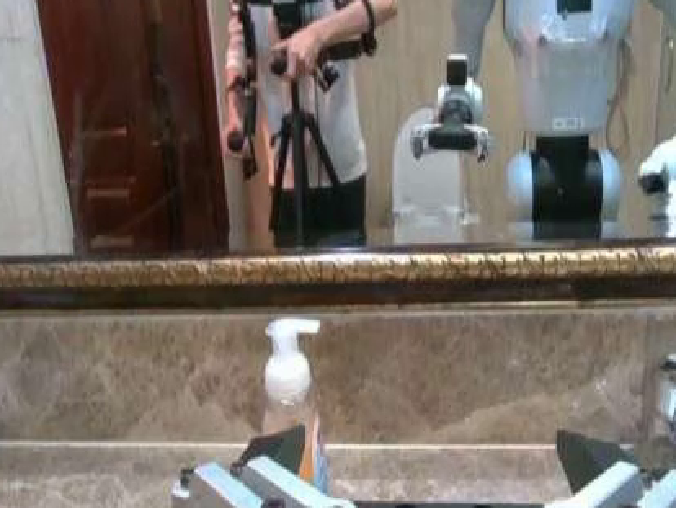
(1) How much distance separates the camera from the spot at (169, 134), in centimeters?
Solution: About 206.8 centimeters
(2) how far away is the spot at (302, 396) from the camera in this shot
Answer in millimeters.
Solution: About 501 millimeters
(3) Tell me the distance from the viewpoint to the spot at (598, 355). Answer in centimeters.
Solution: About 54.5 centimeters
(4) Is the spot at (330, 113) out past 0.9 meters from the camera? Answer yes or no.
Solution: Yes
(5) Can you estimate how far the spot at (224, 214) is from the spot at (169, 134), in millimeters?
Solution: About 292 millimeters
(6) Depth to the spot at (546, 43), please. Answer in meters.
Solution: About 0.720 meters
